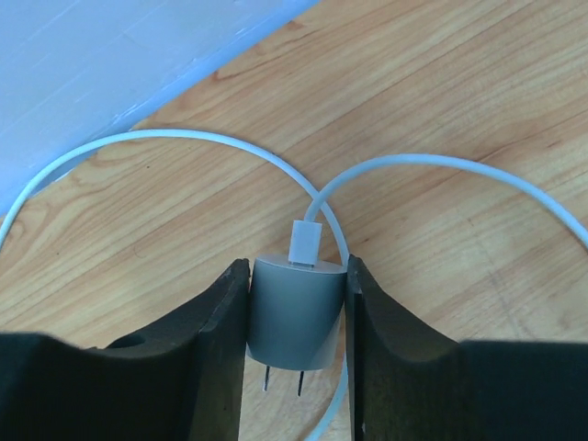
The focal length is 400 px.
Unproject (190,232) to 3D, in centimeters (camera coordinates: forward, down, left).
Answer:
(18.3, 0.6, 4.7)

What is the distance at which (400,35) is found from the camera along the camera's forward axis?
0.159 m

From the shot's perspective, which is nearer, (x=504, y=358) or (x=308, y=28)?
(x=504, y=358)

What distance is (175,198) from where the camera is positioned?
0.608ft

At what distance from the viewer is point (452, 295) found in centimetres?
15.0

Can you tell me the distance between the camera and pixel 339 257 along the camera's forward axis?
16.2 centimetres

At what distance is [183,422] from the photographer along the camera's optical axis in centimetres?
6.8

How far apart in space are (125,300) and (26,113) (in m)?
0.090

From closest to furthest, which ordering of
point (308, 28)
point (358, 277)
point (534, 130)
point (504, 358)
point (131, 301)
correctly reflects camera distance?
point (504, 358)
point (358, 277)
point (534, 130)
point (308, 28)
point (131, 301)

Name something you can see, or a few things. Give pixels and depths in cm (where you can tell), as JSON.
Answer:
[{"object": "plug", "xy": [297, 311], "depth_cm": 12.3}, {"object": "white cable", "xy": [480, 170]}]

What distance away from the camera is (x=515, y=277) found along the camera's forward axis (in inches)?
5.68

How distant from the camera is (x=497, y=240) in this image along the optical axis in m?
0.146

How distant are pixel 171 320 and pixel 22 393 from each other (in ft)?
0.181

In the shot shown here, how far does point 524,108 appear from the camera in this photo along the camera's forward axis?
14.5cm

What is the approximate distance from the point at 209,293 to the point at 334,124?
9.2 cm

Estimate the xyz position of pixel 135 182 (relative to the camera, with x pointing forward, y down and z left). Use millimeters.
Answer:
(192, -18, 75)

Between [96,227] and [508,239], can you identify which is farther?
[96,227]

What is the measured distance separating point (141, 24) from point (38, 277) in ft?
0.456
